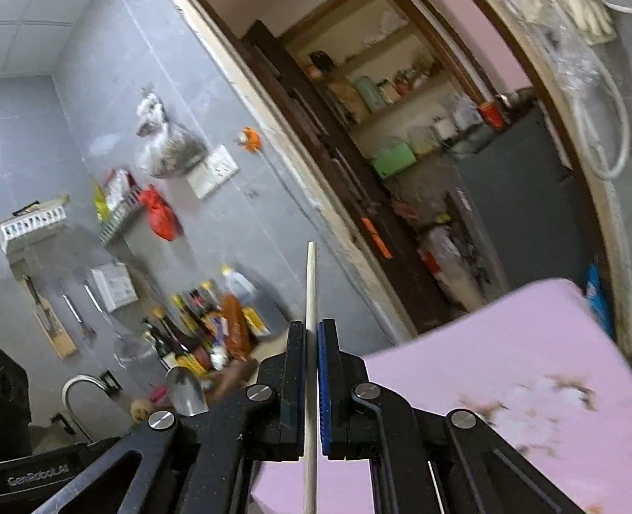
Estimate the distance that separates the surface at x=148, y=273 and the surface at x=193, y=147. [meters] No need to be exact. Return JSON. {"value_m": 0.56}
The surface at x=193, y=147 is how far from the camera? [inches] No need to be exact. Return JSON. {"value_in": 32}
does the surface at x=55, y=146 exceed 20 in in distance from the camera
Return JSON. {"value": true}
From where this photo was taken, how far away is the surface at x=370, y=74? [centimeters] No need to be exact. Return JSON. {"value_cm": 181}
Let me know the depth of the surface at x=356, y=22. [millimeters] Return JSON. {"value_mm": 1679}
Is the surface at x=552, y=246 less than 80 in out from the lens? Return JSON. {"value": true}
